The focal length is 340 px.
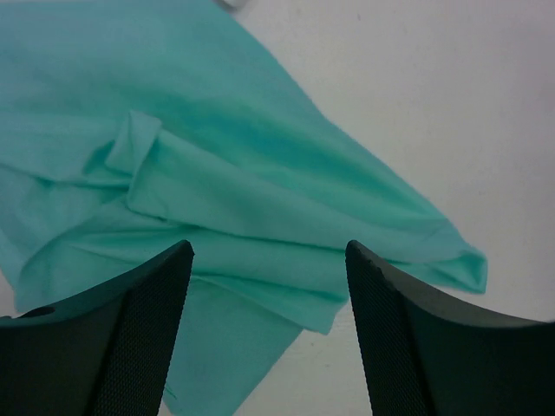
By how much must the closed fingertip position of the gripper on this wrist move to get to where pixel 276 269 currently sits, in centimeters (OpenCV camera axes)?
(0.3, 1.7, 8.8)

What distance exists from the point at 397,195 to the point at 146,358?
22.4 centimetres

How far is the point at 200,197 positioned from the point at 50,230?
0.318ft

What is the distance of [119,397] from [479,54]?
0.418 metres

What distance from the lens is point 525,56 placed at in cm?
36.0

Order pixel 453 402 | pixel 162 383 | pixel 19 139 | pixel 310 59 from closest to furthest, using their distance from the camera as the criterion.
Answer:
pixel 453 402, pixel 162 383, pixel 19 139, pixel 310 59

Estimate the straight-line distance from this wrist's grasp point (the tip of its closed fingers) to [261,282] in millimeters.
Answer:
95

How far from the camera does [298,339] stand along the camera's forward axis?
0.288 metres

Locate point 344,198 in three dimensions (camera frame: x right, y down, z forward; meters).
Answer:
(0.047, -0.010, 0.260)

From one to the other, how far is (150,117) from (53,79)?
0.068 meters

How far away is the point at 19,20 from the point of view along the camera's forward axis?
0.748 feet

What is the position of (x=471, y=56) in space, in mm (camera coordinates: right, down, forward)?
(195, -159, 346)

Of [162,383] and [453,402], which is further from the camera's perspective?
[162,383]

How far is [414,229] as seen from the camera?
0.879 feet

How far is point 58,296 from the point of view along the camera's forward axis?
0.215 metres

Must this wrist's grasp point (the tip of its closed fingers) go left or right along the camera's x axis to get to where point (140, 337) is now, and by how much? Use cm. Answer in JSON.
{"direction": "left", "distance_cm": 3.3}

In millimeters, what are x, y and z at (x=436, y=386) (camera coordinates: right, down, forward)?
(31, 36, 68)

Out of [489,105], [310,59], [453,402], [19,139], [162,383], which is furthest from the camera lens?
[489,105]

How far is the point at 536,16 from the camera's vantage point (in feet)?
1.205

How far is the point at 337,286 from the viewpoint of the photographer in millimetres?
247

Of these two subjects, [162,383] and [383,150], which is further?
[383,150]

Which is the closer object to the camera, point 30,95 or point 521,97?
point 30,95

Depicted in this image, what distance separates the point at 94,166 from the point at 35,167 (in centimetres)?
3.5

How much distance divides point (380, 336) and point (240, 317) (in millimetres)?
156

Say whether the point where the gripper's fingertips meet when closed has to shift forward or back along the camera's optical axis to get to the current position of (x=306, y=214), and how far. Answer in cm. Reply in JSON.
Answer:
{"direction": "forward", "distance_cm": 8.8}

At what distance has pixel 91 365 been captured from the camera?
71 mm

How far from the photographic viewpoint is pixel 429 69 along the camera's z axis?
33.4 centimetres
